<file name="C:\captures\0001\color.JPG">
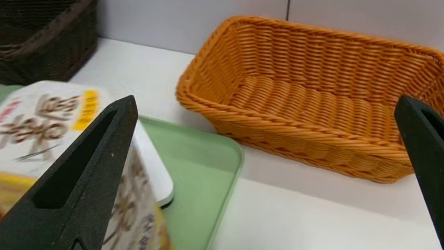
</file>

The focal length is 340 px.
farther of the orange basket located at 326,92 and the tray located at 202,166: orange basket
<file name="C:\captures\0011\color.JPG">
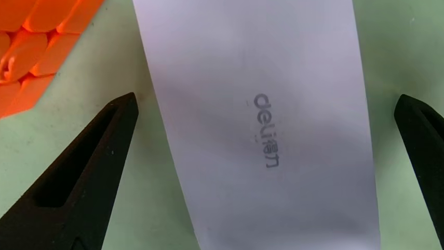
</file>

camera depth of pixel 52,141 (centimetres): 13.7
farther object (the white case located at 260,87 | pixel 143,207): pixel 143,207
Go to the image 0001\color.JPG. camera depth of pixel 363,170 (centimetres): 36.5
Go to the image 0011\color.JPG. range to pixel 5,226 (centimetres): 6.9
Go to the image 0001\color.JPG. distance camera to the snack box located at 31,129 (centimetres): 15.3
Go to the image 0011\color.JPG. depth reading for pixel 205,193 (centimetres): 10.4
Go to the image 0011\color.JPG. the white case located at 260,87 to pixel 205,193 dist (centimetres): 3.7
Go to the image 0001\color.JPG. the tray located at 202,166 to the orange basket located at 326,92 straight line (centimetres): 20.9
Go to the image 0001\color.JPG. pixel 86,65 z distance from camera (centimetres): 55.0
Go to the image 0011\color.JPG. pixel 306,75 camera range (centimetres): 9.2
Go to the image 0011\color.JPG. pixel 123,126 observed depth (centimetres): 10.8
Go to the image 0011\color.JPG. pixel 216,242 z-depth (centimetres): 11.0
